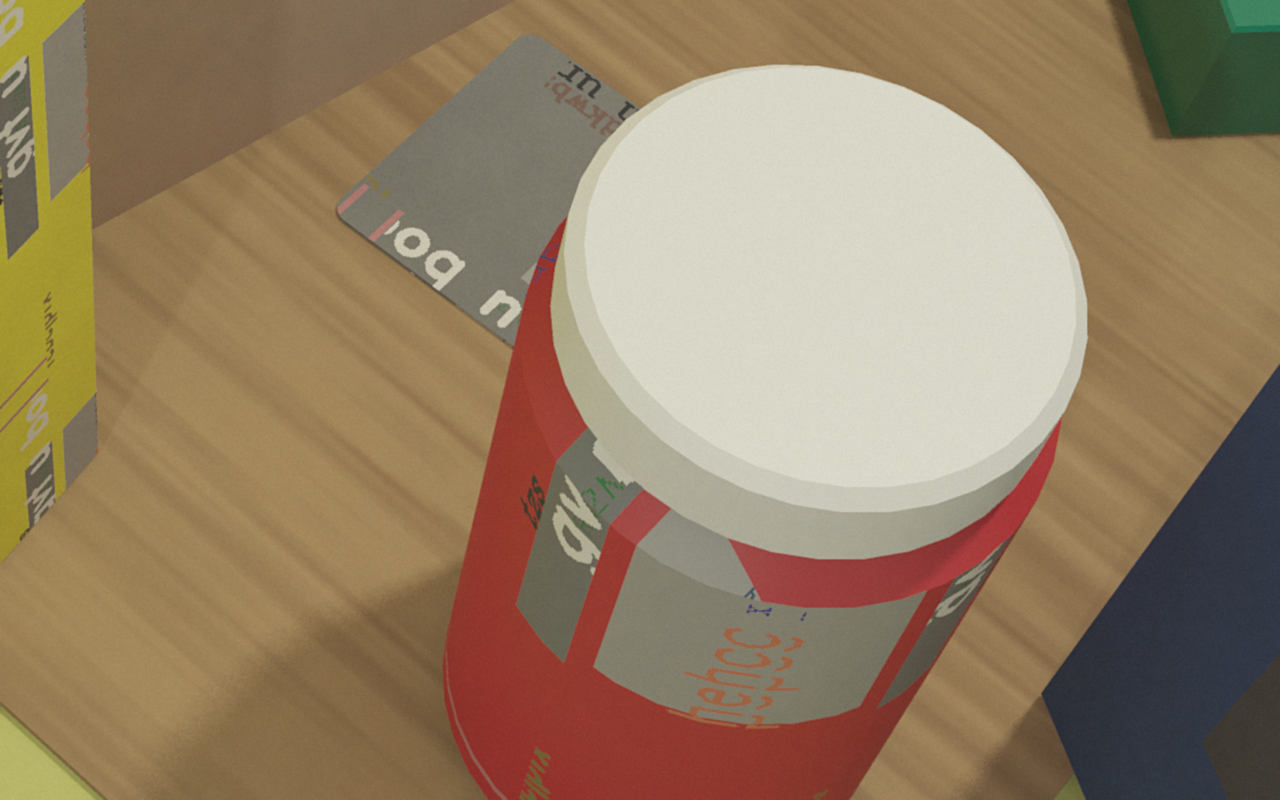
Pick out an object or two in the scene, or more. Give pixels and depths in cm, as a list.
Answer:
- jar (757, 443): 27.2 cm

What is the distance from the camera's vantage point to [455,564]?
391mm

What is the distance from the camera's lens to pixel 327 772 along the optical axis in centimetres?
37.0

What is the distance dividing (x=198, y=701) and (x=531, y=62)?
5.28 inches

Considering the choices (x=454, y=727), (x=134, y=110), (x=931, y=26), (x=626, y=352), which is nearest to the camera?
(x=626, y=352)

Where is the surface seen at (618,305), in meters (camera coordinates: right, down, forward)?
(-0.002, -0.010, 0.278)

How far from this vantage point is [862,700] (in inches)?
12.42

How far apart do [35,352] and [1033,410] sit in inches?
5.59

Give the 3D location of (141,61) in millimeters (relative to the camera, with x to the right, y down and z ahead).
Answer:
(-76, -52, 385)

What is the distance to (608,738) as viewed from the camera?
0.326m

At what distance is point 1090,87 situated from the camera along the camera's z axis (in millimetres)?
464

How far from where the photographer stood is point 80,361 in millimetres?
362

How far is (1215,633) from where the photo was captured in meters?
0.340

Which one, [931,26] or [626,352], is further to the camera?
[931,26]

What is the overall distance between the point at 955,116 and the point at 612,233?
4.7cm

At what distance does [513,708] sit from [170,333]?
0.102 meters

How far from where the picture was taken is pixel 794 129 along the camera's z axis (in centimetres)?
29.5

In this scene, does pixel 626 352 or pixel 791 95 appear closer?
pixel 626 352
